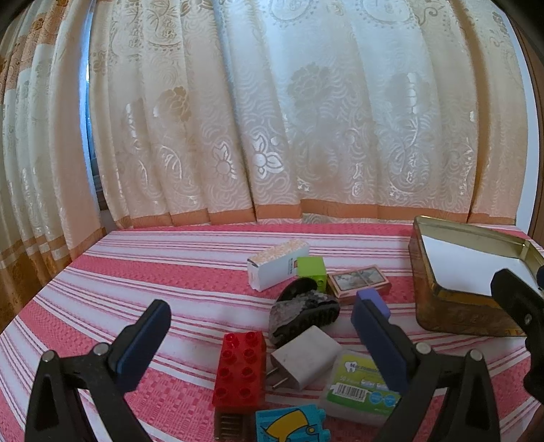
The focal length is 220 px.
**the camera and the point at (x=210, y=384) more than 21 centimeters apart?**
no

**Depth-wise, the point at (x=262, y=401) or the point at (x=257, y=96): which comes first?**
the point at (x=262, y=401)

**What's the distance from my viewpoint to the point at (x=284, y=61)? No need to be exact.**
about 34 centimeters

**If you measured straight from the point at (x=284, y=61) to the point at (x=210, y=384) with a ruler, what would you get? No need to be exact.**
about 49 centimeters

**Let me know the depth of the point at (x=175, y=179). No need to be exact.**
about 42 centimeters

